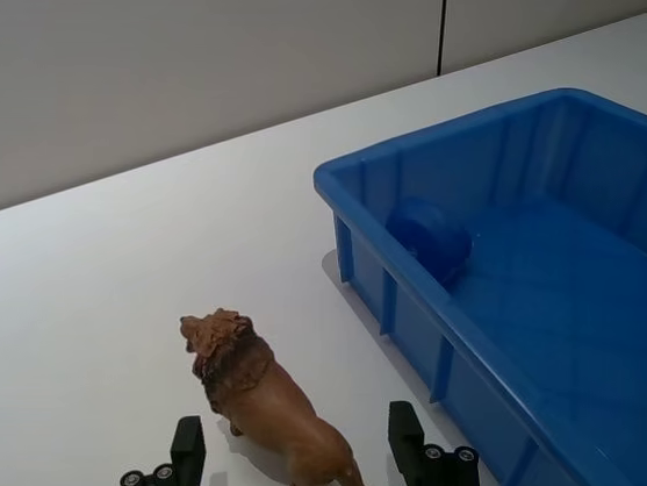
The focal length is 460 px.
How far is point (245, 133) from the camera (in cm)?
44.7
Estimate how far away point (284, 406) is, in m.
0.160
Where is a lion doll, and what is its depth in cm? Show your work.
Position in the image: (268, 405)
Endpoints: (249, 439), (304, 395)
Apparent size = sqrt((304 - 249)^2 + (439 - 395)^2) = 70 px
Real size: about 2.5 cm
Distance = focal length * real size / apparent size = 460 * 2.5 / 70 = 16.4 cm
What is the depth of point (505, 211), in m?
0.300
